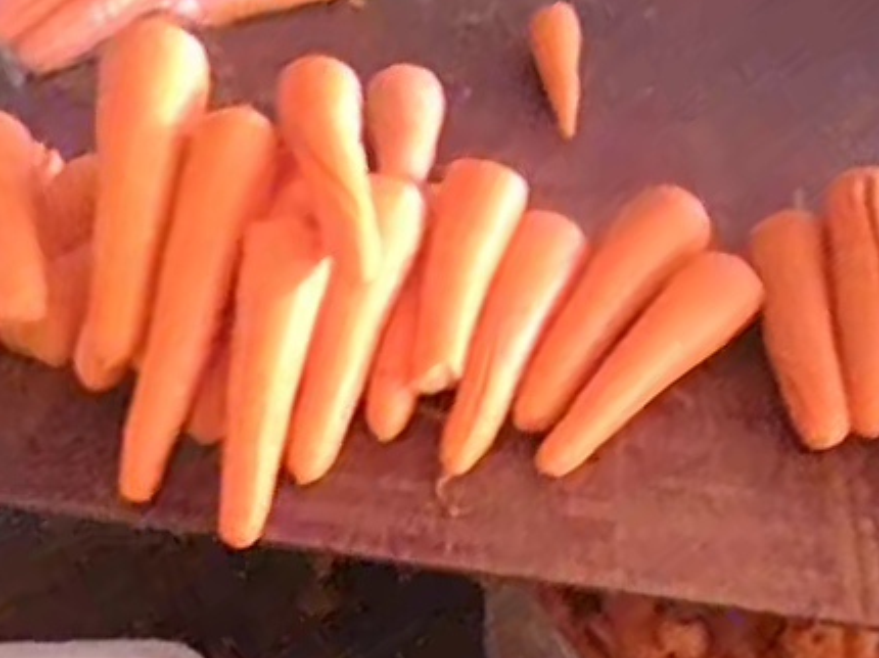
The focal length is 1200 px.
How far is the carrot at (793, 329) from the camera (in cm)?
72.5
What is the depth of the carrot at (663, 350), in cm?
70.3
